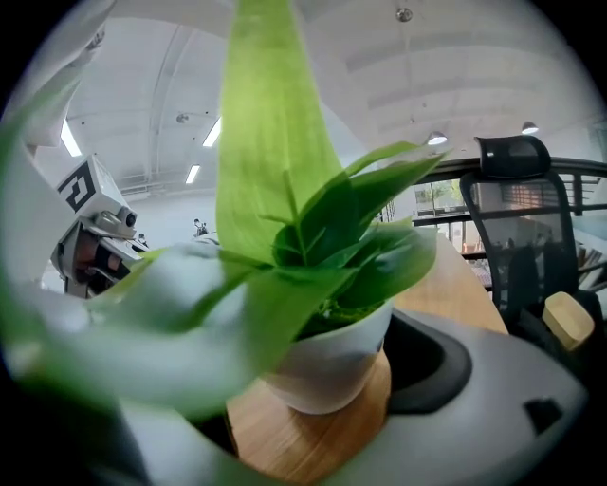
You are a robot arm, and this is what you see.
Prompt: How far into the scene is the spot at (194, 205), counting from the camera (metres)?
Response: 4.37 metres

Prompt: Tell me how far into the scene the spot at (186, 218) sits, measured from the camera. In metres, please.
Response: 4.14 metres

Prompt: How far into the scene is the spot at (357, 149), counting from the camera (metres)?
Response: 4.29 metres

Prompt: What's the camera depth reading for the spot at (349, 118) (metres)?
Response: 1.62 metres

